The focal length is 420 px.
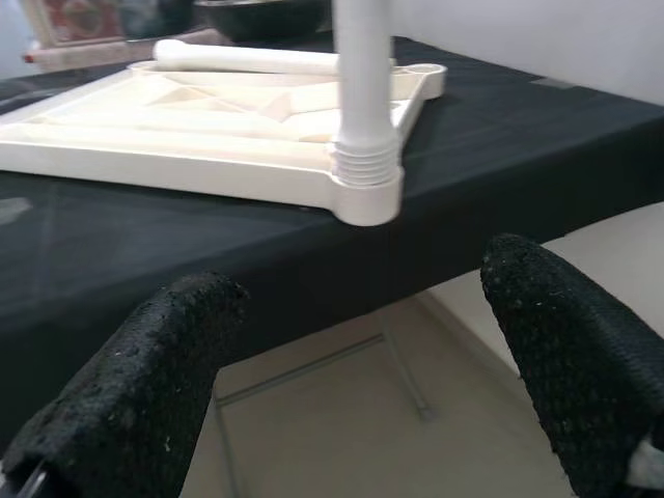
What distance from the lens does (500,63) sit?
697mm

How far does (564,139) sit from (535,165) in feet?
0.22

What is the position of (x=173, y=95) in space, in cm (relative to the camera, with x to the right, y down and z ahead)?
(-21.4, -19.5, 53.4)

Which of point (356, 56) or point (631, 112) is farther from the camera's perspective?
point (631, 112)

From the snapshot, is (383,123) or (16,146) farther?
(16,146)

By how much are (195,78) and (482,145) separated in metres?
0.40

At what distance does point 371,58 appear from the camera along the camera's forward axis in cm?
25.0

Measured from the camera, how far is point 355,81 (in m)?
0.26

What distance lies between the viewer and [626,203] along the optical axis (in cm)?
46.4

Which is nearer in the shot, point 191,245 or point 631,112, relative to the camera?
point 191,245

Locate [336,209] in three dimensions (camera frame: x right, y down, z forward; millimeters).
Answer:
(-3, -29, 311)

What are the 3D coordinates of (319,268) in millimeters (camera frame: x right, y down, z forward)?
(-17, 15, 319)

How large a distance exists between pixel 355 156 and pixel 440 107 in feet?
0.97

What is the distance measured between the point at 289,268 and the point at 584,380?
0.26 metres

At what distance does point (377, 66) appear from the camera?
25.4 cm

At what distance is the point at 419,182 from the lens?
369mm

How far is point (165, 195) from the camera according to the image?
0.38 m

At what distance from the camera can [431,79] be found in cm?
53.0

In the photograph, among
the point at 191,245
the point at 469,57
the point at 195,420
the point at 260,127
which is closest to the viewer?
the point at 195,420

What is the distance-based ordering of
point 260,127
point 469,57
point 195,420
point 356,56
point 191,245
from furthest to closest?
point 469,57 → point 260,127 → point 191,245 → point 356,56 → point 195,420

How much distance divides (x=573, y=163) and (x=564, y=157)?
0.01 metres

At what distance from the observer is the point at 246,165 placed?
1.103ft

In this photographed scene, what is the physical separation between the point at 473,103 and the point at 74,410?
0.56 metres
